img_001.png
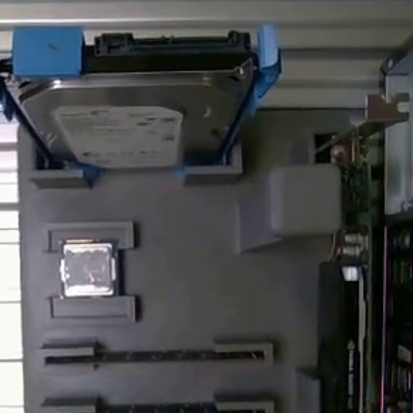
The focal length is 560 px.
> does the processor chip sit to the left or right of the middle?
left
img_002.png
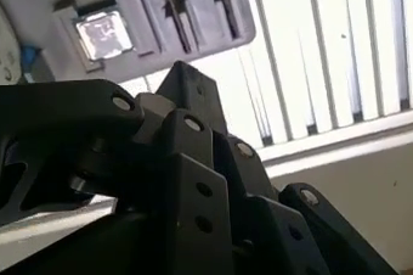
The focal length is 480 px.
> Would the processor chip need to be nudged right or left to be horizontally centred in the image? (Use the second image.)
right
